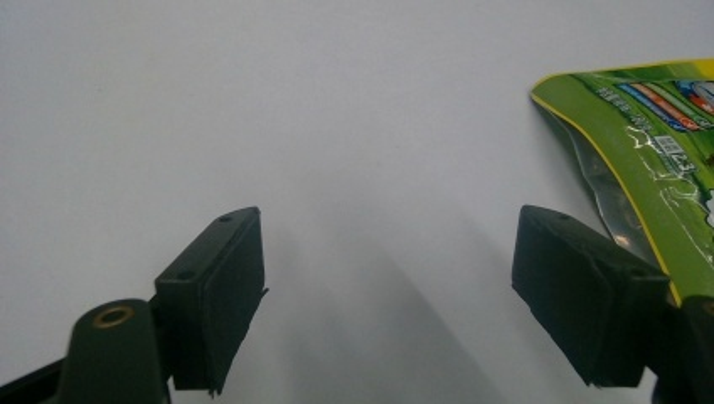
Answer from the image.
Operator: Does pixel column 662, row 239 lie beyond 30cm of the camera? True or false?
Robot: false
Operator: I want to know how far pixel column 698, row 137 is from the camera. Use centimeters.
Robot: around 14.9cm
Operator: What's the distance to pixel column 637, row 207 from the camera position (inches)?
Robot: around 5.2in
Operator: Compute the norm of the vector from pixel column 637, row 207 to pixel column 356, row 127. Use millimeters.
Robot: around 113mm
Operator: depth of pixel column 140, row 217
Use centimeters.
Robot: around 13.0cm
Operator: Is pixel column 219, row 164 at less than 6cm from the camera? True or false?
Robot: false
